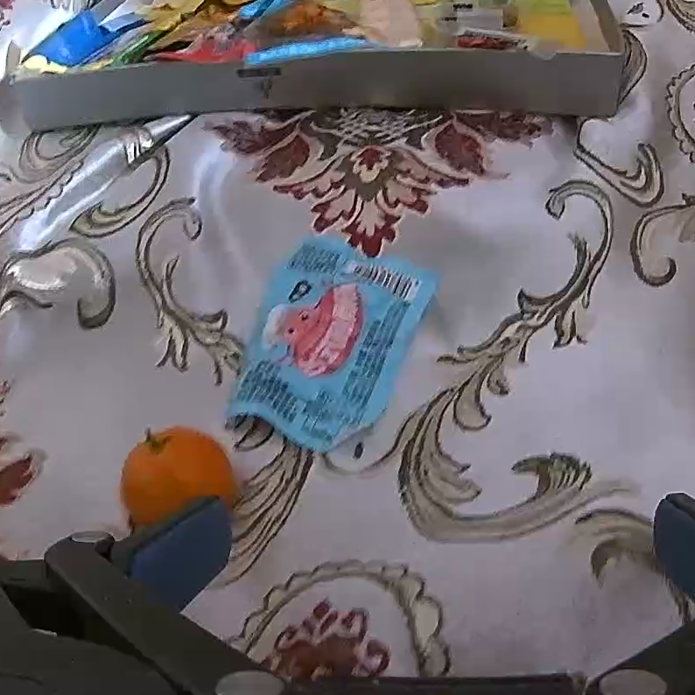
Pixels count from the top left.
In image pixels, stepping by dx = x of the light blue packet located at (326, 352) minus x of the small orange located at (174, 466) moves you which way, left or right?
right
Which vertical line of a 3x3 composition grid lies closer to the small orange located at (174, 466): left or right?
left
